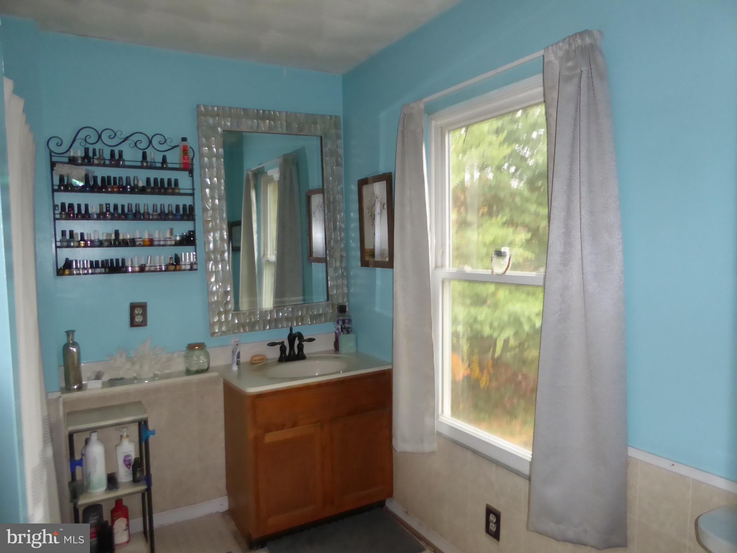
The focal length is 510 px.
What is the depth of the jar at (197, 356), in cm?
261.2
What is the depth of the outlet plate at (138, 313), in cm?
253.7
